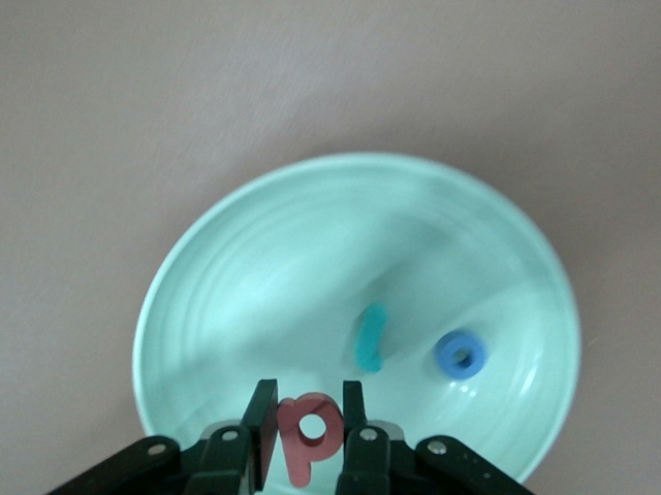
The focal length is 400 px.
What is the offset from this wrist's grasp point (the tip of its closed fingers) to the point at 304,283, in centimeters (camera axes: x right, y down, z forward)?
(-0.3, -4.8, 2.2)

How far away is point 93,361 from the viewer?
19.5cm

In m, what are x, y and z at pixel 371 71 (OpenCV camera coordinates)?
(0.016, -0.078, 0.171)

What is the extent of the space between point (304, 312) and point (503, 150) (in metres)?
0.119

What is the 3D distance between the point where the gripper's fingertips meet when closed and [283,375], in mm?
35

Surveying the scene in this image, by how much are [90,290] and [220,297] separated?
0.206 feet

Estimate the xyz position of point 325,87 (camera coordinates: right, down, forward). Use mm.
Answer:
(-3, -71, 172)

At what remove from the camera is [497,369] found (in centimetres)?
19.7

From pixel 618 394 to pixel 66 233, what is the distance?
0.291 m

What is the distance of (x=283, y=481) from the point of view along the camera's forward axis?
205mm

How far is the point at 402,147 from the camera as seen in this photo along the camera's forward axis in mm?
179

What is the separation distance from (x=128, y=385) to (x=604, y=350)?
0.246 m

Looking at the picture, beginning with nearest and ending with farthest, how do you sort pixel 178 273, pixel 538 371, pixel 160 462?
pixel 160 462 < pixel 178 273 < pixel 538 371

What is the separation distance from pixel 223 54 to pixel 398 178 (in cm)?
9.0

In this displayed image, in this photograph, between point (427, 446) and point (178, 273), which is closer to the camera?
point (427, 446)

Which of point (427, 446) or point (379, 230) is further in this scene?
point (379, 230)

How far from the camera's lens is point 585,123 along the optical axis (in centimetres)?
18.1

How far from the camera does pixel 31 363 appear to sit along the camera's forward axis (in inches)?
7.62

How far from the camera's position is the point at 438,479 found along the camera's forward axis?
0.100 meters

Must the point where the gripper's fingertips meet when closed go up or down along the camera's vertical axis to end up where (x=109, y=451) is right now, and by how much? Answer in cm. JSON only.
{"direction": "down", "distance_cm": 4.2}

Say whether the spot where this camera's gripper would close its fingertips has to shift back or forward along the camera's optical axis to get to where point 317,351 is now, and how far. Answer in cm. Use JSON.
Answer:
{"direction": "forward", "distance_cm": 3.0}

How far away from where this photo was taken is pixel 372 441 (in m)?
0.114

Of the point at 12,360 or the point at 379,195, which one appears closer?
the point at 379,195

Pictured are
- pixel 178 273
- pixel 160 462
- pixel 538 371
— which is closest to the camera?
pixel 160 462

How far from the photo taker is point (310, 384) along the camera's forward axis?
19.8 cm

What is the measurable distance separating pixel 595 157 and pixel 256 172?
0.157 metres

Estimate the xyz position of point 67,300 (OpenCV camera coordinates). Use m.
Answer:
(-0.126, 0.023, 0.187)
